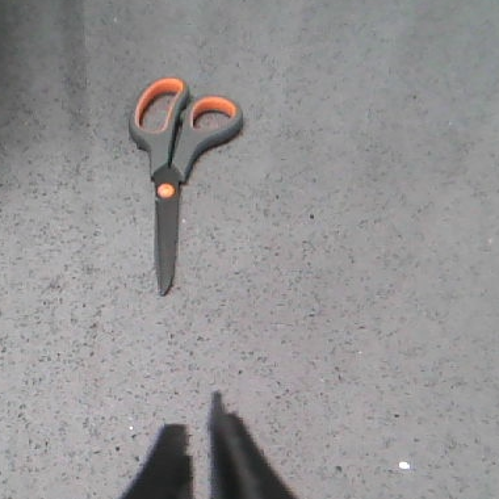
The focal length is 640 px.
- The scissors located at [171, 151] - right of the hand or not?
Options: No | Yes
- No
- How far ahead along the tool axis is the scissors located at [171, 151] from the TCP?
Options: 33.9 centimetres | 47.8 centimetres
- 33.9 centimetres
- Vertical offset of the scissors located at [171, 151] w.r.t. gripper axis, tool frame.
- up: 0.8 centimetres
